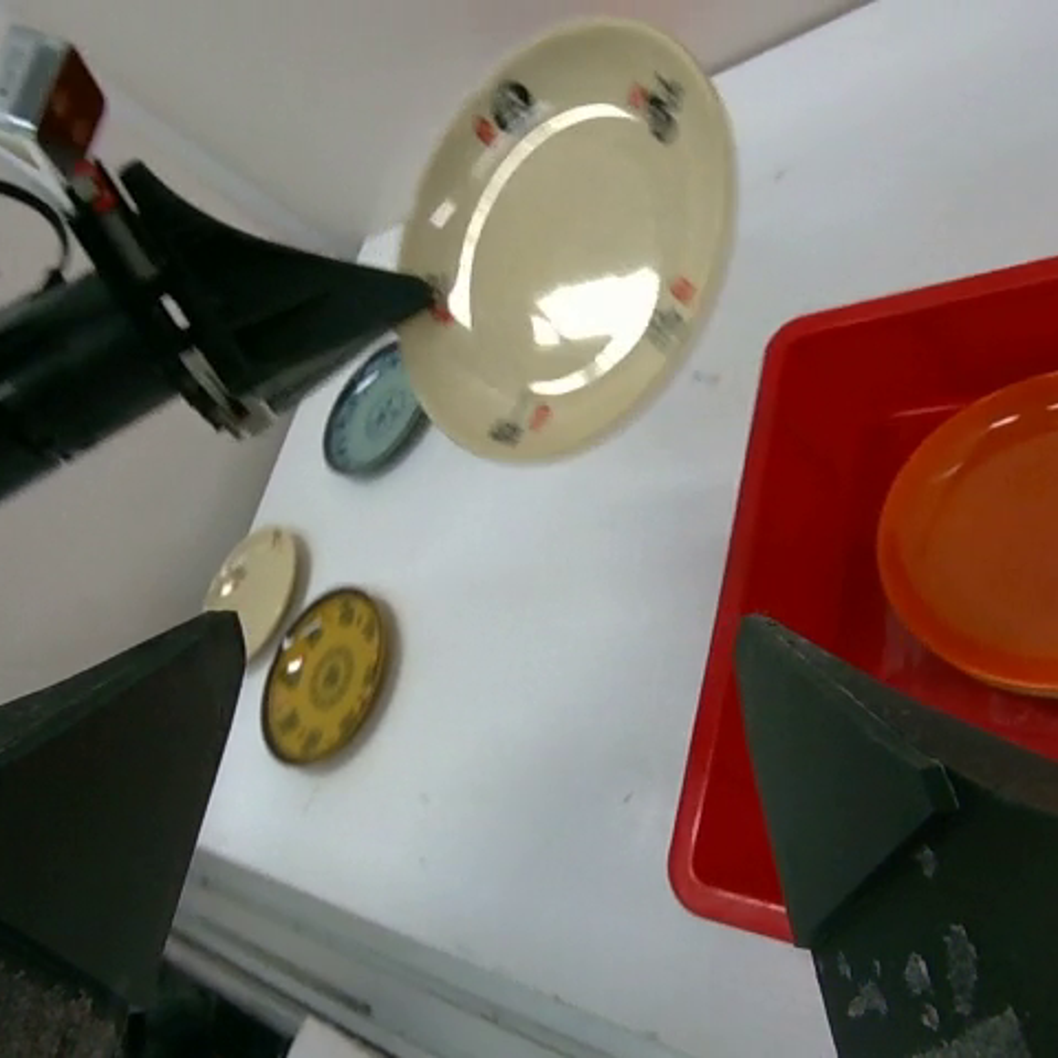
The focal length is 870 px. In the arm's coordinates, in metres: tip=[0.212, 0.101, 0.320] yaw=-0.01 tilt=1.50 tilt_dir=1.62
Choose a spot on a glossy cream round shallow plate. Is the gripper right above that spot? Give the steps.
Glossy cream round shallow plate: at (569, 230)
Going straight down, the gripper lands at: (1020, 911)
Gap right in the picture: about -0.021 m
Gap up in the picture: about 0.192 m
Picture right, in the arm's axes = (cos(yaw), sin(yaw)) = (cos(-0.01), sin(-0.01)) = (1.000, -0.010)
Picture up, in the arm's axes = (-sin(yaw), cos(yaw)) = (0.010, 1.000)
Move = gap right * picture right + gap up * picture up = -0.021 * (1.000, -0.010) + 0.192 * (0.010, 1.000) = (-0.019, 0.192) m
Goal = tip + move = (0.212, 0.101) + (-0.019, 0.192) = (0.193, 0.293) m
Length of the move = sqrt((-0.019)^2 + 0.192^2) = 0.193 m
Lined up (within 0.02 m)? 0.193 >= 0.02, so no
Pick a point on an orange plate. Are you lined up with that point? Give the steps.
Orange plate: at (1039, 549)
Going straight down, the gripper lands at: (1020, 911)
Gap right in the picture: about 0.056 m
Gap up in the picture: about 0.138 m
Picture right, in the arm's axes = (cos(yaw), sin(yaw)) = (cos(-0.01), sin(-0.01)) = (1.000, -0.010)
Picture up, in the arm's axes = (-sin(yaw), cos(yaw)) = (0.010, 1.000)
Move = gap right * picture right + gap up * picture up = 0.056 * (1.000, -0.010) + 0.138 * (0.010, 1.000) = (0.057, 0.137) m
Goal = tip + move = (0.212, 0.101) + (0.057, 0.137) = (0.269, 0.238) m
Length of the move = sqrt(0.057^2 + 0.137^2) = 0.148 m
Lined up (within 0.02 m)? 0.148 >= 0.02, so no
